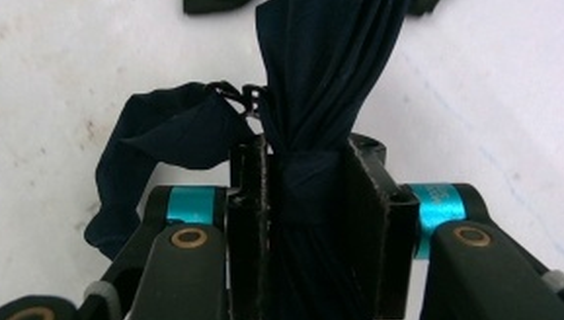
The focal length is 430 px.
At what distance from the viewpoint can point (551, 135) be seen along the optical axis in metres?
0.168

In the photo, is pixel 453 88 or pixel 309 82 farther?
pixel 453 88

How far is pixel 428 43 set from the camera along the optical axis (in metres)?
0.178

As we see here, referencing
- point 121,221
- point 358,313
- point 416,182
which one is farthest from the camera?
point 416,182

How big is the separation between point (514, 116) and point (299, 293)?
5.19 inches

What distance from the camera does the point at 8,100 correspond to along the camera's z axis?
17.6cm

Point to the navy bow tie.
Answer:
[332,47]

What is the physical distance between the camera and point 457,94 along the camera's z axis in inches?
6.80

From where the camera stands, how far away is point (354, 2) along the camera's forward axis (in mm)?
79

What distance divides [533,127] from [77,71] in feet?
0.619

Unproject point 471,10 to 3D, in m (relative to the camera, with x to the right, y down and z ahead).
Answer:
(0.080, -0.063, 0.181)

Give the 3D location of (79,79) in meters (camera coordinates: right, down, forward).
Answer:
(-0.088, -0.035, 0.178)

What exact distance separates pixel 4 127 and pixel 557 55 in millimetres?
231

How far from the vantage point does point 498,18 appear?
0.591 ft

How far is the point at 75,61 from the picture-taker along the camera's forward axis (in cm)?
18.0

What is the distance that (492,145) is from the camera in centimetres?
16.8

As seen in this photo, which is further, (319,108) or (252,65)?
(252,65)

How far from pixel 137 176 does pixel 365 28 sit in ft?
0.320
